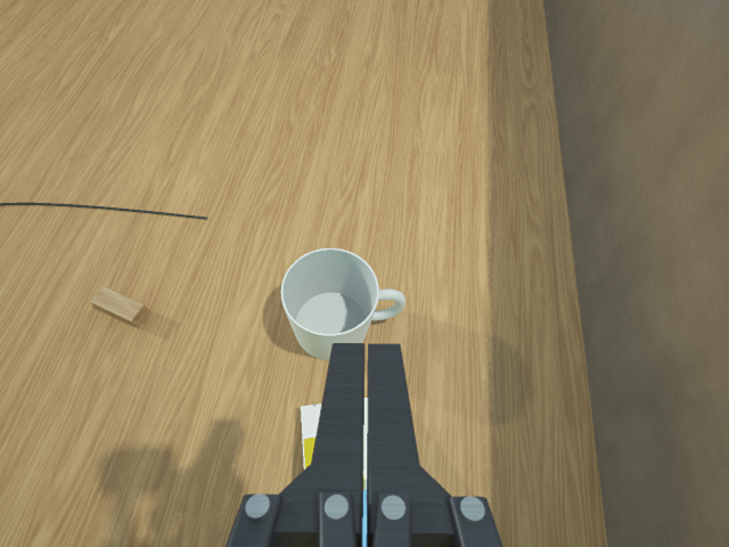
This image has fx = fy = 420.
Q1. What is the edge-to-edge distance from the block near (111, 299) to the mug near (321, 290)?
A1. 14.7 cm

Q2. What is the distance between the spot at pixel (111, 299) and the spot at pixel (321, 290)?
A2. 21.0 cm

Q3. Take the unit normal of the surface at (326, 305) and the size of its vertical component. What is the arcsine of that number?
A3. 90°

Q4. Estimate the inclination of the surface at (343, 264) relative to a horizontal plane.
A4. 87°

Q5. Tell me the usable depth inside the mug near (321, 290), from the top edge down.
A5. 8.1 cm

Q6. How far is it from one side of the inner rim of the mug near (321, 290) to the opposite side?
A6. 8.3 cm

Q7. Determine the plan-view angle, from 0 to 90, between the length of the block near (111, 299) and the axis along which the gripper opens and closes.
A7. 23°

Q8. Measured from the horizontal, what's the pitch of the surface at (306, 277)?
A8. 87°

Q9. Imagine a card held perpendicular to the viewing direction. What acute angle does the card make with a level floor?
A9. 29°

